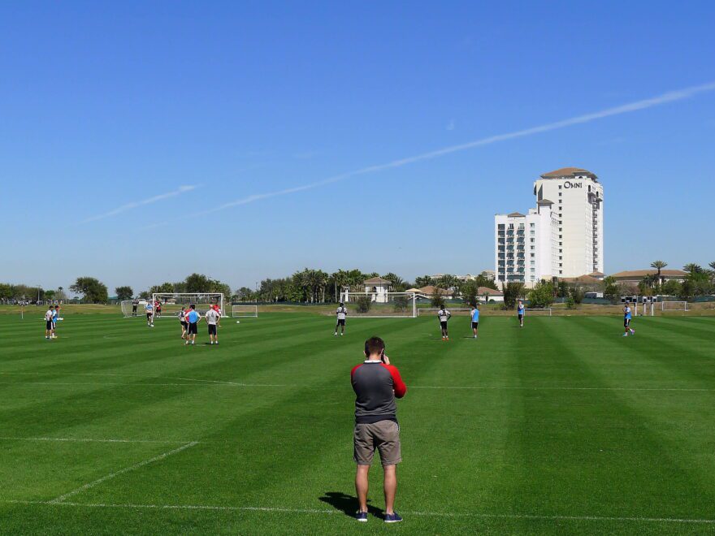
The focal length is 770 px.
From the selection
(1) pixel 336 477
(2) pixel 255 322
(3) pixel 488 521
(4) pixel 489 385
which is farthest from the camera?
(2) pixel 255 322

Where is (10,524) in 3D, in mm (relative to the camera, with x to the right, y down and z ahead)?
(-3708, 2739, 8327)

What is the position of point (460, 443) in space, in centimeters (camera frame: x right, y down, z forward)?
(164, 280, 1229)

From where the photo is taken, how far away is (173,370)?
23093 millimetres

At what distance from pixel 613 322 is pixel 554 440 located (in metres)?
45.1

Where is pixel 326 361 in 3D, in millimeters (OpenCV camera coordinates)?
(-1037, 3123, 25657)

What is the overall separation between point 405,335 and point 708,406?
85.4ft

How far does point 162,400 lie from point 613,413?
9.53 metres

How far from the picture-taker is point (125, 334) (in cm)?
4207

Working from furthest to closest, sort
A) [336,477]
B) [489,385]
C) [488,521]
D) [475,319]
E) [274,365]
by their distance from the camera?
[475,319] → [274,365] → [489,385] → [336,477] → [488,521]

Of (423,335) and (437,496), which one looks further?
(423,335)

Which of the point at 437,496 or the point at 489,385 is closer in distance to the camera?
the point at 437,496

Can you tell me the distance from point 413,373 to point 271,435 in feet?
32.3

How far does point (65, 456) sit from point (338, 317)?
96.3 feet

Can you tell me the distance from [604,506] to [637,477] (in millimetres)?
1494

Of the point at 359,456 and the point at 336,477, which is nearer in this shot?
the point at 359,456

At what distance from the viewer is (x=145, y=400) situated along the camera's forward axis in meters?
17.1

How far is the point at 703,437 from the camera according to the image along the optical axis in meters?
12.5

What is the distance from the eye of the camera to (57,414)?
50.3 feet

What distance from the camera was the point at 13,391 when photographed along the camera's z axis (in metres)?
18.7

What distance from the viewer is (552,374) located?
21498mm

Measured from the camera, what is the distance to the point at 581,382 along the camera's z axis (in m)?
19.8

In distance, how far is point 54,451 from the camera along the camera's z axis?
1193 centimetres
